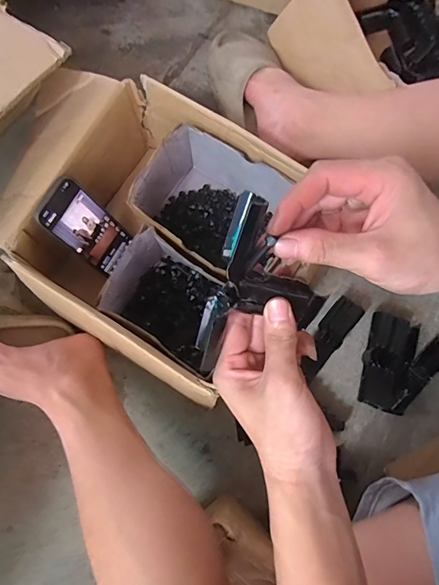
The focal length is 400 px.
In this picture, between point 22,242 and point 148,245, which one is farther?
point 148,245

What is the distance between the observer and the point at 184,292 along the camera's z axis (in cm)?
57.3

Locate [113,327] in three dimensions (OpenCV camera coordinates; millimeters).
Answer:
(-121, 41, 452)

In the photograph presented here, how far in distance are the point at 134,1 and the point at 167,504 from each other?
2.684 feet

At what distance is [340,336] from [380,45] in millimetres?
505

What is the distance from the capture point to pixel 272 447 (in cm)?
26.4

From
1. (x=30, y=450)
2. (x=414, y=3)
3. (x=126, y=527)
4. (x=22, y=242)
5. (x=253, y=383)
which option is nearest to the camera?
(x=253, y=383)

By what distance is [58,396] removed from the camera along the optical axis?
0.448 meters

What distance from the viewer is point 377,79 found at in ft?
1.824

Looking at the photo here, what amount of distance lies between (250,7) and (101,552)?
0.855 m

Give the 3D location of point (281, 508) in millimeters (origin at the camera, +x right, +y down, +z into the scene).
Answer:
(42, 146, 259)

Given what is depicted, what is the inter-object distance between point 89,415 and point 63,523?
0.680 ft

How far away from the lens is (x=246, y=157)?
538 millimetres

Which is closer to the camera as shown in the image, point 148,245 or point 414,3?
point 148,245

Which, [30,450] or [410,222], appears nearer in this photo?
[410,222]

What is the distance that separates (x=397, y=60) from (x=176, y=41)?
37.2 cm

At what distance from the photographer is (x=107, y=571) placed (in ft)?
1.155

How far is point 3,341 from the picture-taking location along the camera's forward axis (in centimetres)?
47.9

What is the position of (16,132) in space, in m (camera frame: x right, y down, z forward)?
(-0.322, -0.252, 0.650)

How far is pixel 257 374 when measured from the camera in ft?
0.940

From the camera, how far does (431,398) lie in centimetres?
56.5

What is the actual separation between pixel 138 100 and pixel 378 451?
0.584 metres

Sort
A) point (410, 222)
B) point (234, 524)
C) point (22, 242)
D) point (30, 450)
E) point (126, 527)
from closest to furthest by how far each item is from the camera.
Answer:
point (410, 222) → point (126, 527) → point (234, 524) → point (22, 242) → point (30, 450)
